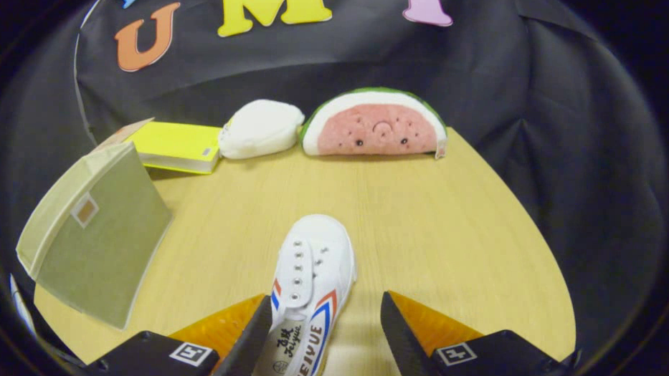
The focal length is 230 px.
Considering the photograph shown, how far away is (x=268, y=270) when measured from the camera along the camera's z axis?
0.254m

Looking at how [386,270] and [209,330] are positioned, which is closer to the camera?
[209,330]

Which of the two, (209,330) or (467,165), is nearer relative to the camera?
(209,330)

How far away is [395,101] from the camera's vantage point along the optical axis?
39.3cm

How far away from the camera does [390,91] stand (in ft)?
1.339

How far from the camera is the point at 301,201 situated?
1.208 feet

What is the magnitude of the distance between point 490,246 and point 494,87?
688 mm

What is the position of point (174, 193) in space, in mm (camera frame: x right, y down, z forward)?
(-335, 5, 400)

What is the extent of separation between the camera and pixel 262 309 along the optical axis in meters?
0.117

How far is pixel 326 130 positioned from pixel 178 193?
33.4 cm

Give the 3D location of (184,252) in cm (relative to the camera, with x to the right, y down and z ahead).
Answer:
(-21.9, 10.4, 27.3)

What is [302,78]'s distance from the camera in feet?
2.085

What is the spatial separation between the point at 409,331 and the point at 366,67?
73.6 cm

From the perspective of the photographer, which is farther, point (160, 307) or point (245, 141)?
point (245, 141)

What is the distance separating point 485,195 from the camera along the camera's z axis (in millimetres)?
366

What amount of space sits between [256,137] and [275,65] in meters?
0.360

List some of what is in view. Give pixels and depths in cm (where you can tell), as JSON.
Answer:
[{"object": "yellow book", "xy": [180, 146], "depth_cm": 44.0}, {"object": "white soft pouch", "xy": [260, 128], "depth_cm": 43.5}, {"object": "white canvas shoe", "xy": [310, 298], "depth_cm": 17.0}, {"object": "watermelon-slice plush", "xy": [374, 124], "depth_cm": 40.7}, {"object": "storage box", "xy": [97, 244]}, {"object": "wooden table", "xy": [437, 240], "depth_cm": 28.3}]

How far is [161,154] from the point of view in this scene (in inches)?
15.59
